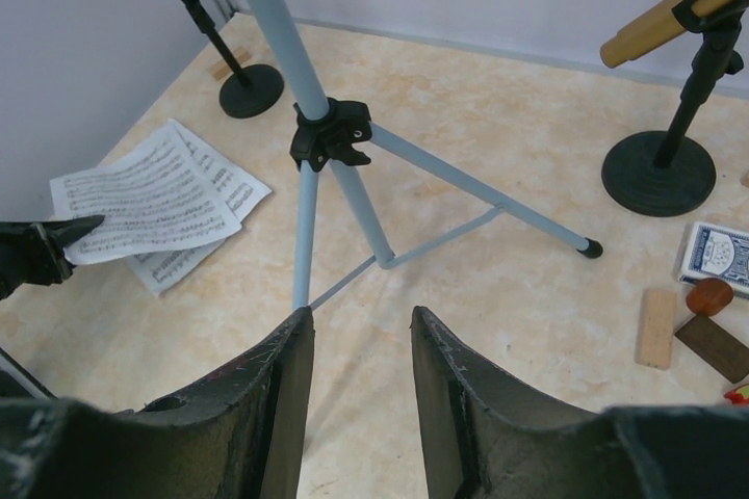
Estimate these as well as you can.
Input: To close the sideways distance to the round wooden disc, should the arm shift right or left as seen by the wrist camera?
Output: Right
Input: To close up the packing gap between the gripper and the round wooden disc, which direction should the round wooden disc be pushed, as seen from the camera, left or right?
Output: Left
